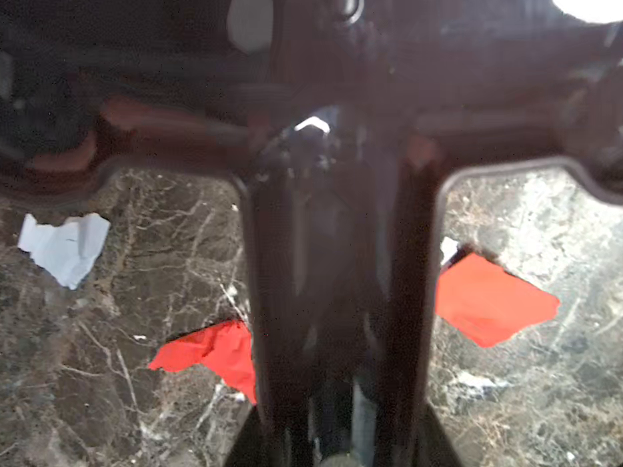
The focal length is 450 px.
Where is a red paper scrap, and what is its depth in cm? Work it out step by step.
Location: (485, 302)
Edge pixels: (472, 340), (509, 274)
Size in pixels = sqrt((509 - 472)**2 + (340 - 274)**2) = 76 px
True size ~ 4.1 cm
Depth = focal length * true size / size in pixels = 450 * 4.1 / 76 = 24.3 cm
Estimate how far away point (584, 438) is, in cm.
24.6
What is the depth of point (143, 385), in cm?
32.2
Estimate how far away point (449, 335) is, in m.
0.25
